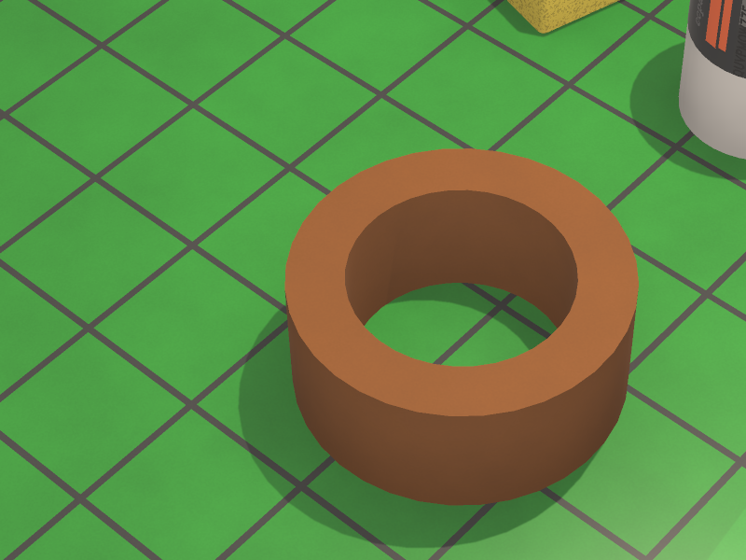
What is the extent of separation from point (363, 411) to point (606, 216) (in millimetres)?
109

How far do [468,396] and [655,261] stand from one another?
12.8 cm

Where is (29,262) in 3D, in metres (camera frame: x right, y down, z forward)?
(-0.124, -0.006, 0.755)

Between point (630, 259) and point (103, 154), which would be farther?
point (103, 154)

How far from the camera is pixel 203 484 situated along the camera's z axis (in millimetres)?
689

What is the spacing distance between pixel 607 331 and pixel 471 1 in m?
0.220

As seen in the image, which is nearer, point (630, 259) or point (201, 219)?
point (630, 259)

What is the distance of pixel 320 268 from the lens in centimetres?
68.6

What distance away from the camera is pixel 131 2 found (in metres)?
0.845

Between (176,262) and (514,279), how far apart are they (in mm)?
122

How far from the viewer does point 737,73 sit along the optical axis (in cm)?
75.1

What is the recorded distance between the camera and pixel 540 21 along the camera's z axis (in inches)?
32.30

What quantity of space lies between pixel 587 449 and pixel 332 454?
0.275ft

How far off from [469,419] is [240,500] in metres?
0.088

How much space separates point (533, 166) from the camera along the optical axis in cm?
71.4

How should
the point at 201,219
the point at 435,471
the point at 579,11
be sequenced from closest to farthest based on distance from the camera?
1. the point at 435,471
2. the point at 201,219
3. the point at 579,11

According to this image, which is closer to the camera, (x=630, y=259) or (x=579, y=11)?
(x=630, y=259)

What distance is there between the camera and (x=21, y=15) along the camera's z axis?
84.1 centimetres

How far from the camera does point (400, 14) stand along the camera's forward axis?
83.6 cm

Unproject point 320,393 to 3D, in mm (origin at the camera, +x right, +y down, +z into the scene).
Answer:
(-17, 36, 674)

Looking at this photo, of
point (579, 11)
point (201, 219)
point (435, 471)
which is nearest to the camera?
point (435, 471)

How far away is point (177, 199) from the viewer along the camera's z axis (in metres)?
0.773

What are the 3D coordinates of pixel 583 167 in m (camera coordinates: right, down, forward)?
(0.078, -0.042, 0.779)
